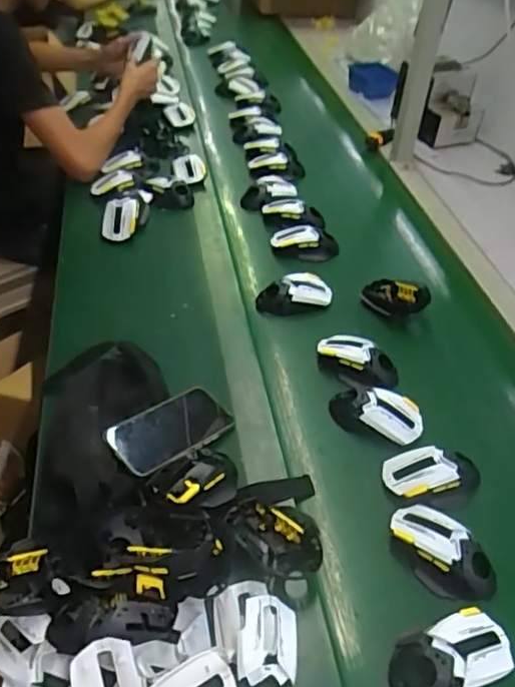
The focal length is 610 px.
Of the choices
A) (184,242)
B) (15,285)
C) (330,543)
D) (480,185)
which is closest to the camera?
(330,543)

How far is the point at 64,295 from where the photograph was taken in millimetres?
1023

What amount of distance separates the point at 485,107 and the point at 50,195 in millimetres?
981

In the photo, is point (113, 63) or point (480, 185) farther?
point (113, 63)

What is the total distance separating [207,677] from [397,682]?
174 mm

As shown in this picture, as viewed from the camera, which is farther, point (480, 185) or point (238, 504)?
point (480, 185)

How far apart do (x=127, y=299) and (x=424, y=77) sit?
0.729 metres

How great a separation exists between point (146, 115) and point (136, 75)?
19.1cm

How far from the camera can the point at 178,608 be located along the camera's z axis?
0.597 meters

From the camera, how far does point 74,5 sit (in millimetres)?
2000

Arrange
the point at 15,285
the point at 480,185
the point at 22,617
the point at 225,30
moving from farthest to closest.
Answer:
the point at 225,30 → the point at 15,285 → the point at 480,185 → the point at 22,617

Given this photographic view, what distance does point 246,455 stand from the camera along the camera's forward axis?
754mm

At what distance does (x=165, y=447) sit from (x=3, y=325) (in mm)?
879

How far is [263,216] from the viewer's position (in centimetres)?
115.2

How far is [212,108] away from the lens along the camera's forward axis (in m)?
1.474

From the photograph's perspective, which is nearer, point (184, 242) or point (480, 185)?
point (184, 242)

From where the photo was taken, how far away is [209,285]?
987mm

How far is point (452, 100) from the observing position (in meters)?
1.331

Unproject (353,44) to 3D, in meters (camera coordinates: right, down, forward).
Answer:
(0.264, -0.826, 1.717)

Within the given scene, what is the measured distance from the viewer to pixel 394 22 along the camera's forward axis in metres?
1.625

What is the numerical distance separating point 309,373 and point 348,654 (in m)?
0.376

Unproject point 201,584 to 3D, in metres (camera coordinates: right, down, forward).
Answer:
(-0.056, 0.241, 0.607)

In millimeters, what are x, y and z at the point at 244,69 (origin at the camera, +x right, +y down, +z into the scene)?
(-33, -712, 1608)
